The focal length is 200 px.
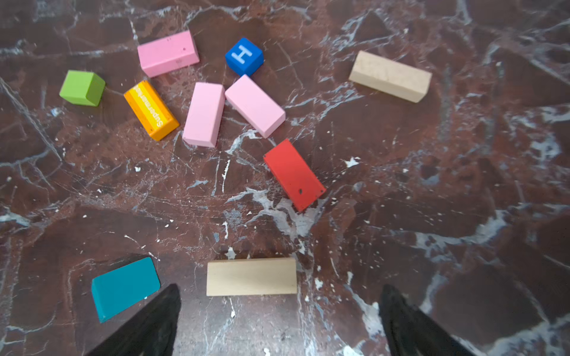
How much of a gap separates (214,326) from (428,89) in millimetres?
305

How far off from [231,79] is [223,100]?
32 millimetres

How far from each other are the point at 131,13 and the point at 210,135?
205 mm

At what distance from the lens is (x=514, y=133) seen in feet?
0.662

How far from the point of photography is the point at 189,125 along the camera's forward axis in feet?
0.655

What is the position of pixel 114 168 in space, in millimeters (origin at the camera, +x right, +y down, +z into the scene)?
(-170, -11, 210)

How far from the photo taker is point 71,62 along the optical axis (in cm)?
24.2

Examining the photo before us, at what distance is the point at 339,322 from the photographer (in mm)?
171

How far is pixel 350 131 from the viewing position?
0.209 metres

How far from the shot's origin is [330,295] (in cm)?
17.6

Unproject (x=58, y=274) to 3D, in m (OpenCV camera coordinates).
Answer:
(-0.207, 0.084, 0.189)

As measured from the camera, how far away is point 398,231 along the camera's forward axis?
0.185m

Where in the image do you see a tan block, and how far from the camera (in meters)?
(251, 276), 0.168 meters

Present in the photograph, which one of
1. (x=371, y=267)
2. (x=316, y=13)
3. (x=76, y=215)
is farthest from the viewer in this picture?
(x=316, y=13)

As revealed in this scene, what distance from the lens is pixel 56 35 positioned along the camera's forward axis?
0.826 ft

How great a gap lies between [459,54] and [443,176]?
0.138m

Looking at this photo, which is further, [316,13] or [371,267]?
[316,13]
